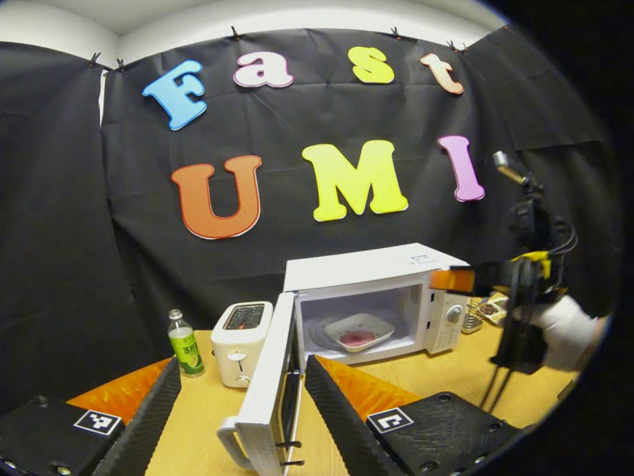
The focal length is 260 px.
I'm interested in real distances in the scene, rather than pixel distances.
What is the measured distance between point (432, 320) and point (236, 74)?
107.7cm

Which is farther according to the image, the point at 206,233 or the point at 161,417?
the point at 206,233

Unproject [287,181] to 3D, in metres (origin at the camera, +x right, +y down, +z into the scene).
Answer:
(-0.093, -0.212, 0.832)

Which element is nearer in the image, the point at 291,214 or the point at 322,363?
the point at 322,363

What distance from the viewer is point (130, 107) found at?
67.2 centimetres

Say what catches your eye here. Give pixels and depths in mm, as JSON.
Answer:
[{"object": "white microwave", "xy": [380, 271], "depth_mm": 514}, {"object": "white toaster", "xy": [241, 340], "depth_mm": 434}, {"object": "green-labelled bottle", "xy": [186, 343], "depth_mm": 468}, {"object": "white plate", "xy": [358, 330], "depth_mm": 598}]

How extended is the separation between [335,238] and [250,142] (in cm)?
46.4

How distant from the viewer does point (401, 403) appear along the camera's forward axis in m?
0.09

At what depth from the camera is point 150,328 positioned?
74.5 cm

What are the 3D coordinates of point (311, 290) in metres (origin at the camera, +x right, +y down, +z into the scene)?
(-0.008, 0.108, 0.464)

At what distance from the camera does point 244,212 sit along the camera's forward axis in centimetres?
80.5

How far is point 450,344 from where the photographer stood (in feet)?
1.66

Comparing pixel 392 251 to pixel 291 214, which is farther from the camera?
pixel 291 214

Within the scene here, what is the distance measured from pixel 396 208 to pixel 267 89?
0.67 metres

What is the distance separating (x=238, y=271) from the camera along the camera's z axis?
31.67 inches

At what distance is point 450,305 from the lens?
0.48m

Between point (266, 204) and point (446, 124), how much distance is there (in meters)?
0.83

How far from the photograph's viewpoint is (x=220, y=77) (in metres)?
0.75
